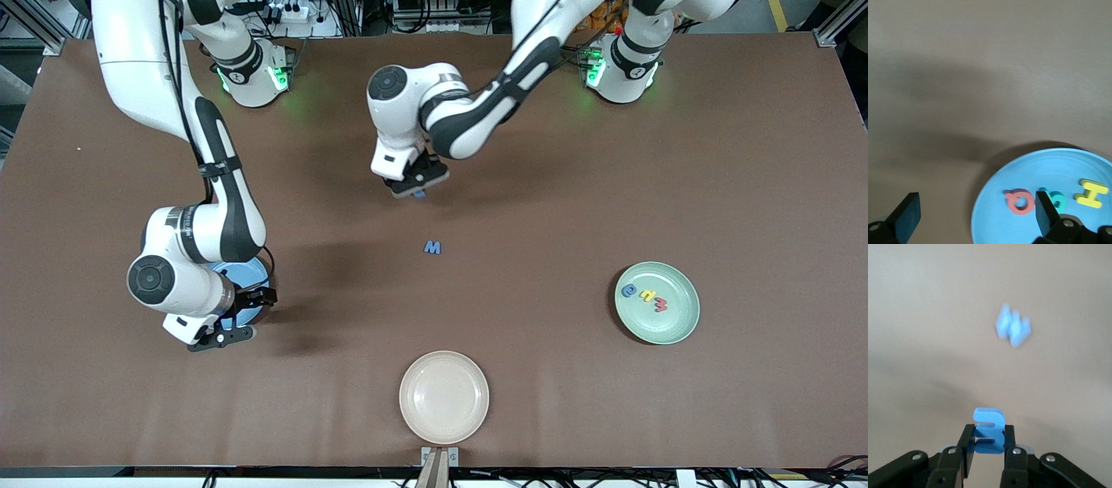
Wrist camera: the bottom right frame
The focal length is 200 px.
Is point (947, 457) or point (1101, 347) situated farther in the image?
point (1101, 347)

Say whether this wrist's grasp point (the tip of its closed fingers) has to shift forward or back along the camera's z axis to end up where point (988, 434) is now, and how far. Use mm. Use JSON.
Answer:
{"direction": "back", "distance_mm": 19}

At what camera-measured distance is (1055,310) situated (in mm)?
243

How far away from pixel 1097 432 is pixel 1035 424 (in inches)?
3.19

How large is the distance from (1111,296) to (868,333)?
1.052ft

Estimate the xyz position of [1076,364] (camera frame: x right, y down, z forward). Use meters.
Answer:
(0.110, -0.002, 0.244)

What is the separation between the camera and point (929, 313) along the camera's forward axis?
0.263 m

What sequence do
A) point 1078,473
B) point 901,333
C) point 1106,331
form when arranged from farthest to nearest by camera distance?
point 901,333, point 1106,331, point 1078,473

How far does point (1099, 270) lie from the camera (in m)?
0.233

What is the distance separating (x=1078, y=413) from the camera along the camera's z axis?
0.248 metres

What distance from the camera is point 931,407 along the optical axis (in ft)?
0.891

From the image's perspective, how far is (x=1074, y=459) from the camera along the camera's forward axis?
252 millimetres

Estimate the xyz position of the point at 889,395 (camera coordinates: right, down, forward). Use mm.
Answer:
(-138, 40, 278)

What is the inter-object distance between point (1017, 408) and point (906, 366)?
0.159 m

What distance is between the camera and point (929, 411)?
0.272m

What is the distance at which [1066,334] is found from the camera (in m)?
0.243

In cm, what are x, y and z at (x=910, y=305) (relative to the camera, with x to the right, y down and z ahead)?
(-10.4, -8.0, 26.6)

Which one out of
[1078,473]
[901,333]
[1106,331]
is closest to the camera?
[1078,473]

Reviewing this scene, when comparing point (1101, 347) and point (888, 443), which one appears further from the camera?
point (888, 443)

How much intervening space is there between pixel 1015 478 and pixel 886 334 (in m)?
0.257

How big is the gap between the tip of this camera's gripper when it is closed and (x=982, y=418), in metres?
0.034

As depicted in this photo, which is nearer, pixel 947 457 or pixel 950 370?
pixel 947 457

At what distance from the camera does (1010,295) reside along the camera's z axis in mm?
249

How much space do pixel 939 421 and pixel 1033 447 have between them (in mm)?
133

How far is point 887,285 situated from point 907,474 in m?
0.251

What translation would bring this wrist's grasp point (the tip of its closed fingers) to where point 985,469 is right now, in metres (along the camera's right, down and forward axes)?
(-0.006, 0.078, 0.104)

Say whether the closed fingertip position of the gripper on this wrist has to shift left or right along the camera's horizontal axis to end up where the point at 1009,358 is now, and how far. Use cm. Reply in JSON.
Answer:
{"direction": "right", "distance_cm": 2.7}
